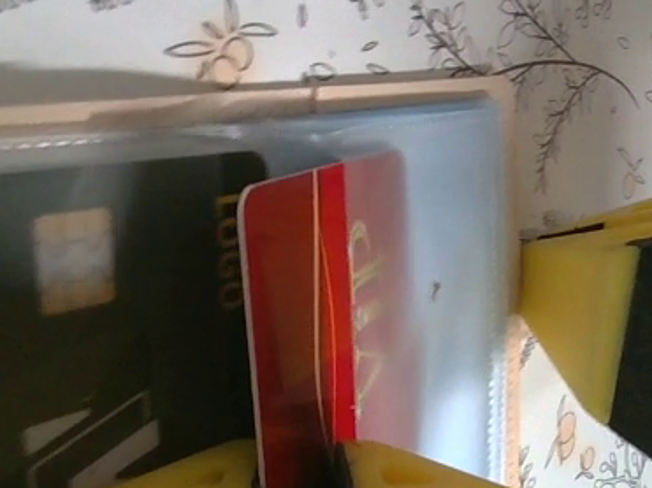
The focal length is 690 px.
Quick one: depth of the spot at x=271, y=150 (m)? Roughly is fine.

~0.10 metres

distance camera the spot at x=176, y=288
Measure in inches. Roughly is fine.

~4 inches

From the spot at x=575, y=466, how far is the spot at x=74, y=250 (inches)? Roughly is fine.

~7 inches

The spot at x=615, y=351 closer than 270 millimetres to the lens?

yes

